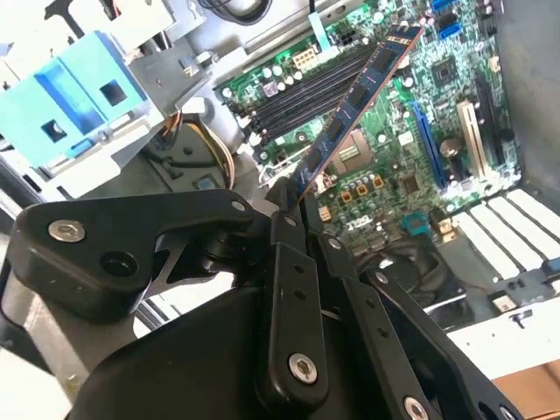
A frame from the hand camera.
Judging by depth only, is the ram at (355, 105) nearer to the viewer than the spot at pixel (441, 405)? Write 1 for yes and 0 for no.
0

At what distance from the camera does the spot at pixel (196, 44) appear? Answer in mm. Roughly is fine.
322 millimeters

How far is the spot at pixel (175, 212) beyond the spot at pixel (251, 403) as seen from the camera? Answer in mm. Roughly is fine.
31 millimeters

